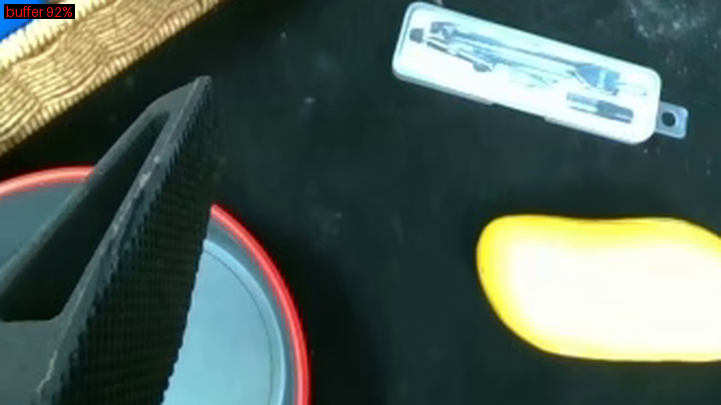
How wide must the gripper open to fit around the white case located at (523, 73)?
roughly 1.5 inches

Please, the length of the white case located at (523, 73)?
roughly 5.7 inches

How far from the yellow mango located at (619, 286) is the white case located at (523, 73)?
roughly 4.2 inches

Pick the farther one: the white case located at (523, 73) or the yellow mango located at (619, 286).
the white case

